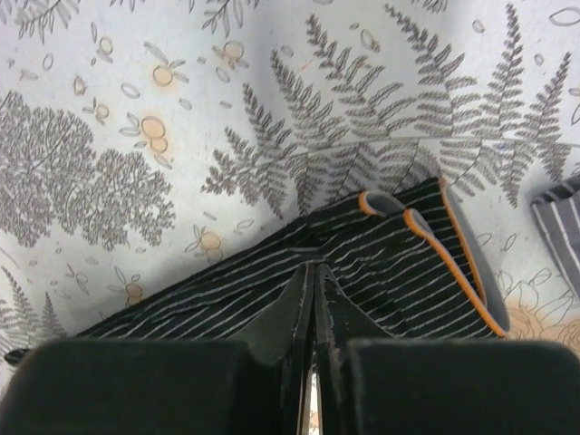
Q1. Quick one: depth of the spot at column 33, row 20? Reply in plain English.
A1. Relative to the camera, the spot at column 33, row 20 sits at a depth of 17.3 centimeters.

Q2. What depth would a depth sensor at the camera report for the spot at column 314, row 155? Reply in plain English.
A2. As far as I can tell, the spot at column 314, row 155 is 17.2 centimeters from the camera.

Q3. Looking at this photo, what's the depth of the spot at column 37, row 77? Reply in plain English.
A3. The range from the camera to the spot at column 37, row 77 is 18.4 centimeters.

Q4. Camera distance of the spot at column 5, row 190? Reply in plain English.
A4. In camera coordinates, the spot at column 5, row 190 has a depth of 21.4 centimeters.

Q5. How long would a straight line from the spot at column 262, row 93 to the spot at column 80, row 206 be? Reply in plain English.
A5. The 3D distance between the spot at column 262, row 93 and the spot at column 80, row 206 comes to 11.5 centimeters.

